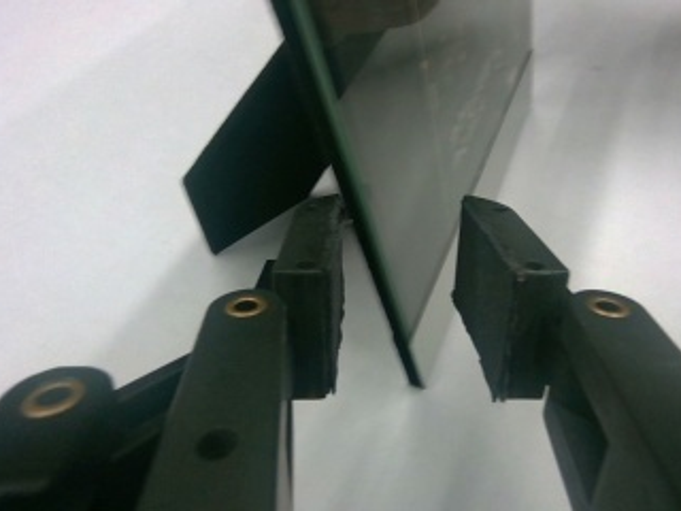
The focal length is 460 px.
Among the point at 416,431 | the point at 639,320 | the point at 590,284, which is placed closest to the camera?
the point at 639,320

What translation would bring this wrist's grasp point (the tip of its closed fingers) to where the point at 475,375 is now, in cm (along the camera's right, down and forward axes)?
(3.1, 4.3, 3.8)

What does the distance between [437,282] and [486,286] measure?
76mm

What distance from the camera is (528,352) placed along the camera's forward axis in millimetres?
78

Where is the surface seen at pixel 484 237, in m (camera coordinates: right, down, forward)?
(0.028, -0.004, 0.088)

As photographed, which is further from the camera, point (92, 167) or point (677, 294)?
point (92, 167)

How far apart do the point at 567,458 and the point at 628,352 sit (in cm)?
2.0

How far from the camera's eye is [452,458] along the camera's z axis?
131 millimetres

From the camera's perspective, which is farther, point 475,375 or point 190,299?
point 190,299

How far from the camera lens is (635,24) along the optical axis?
0.872 ft

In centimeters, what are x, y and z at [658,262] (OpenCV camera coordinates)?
(11.9, 0.3, 16.4)

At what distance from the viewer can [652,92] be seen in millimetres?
225

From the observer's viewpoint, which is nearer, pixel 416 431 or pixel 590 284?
pixel 416 431

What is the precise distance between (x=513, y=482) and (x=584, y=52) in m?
0.236

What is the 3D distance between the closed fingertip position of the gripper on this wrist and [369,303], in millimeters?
61

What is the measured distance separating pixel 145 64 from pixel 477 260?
247mm

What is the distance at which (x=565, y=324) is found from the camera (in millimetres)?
73

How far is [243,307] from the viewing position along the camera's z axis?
7.7cm

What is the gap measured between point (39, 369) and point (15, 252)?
0.058m

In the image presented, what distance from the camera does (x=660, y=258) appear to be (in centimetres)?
16.6

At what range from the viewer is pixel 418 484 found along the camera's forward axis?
0.128m

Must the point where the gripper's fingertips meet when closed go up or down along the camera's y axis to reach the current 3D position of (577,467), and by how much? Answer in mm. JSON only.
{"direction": "down", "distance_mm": 36}

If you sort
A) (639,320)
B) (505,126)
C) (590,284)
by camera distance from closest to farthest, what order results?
(639,320) < (590,284) < (505,126)

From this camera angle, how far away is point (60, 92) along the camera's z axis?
25.4 cm

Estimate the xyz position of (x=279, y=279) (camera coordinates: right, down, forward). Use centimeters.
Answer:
(-1.0, 0.4, 7.9)

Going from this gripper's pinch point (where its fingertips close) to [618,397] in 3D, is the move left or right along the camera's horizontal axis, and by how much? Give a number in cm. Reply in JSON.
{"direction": "right", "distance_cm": 2.2}

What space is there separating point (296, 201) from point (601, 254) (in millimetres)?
121
